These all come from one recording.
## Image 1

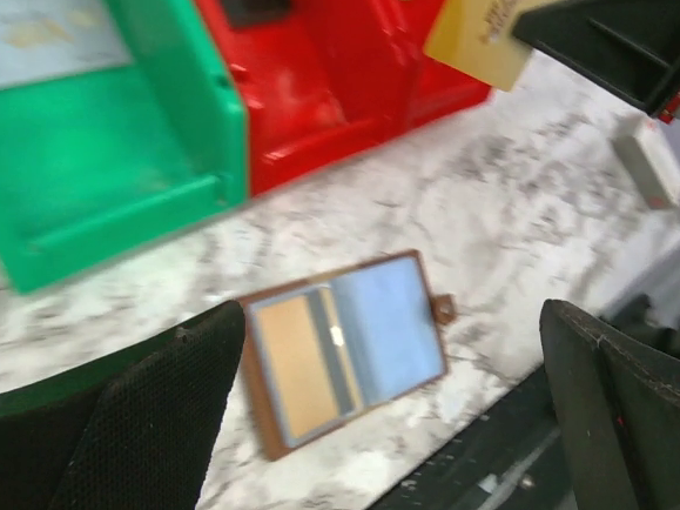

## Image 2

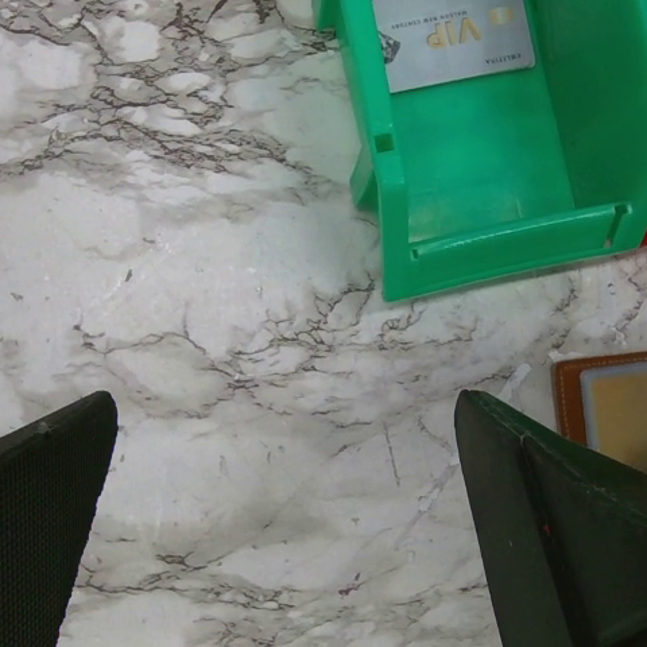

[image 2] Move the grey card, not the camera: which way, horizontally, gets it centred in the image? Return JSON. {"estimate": "left"}
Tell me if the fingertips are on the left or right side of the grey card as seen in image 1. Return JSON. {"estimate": "right"}
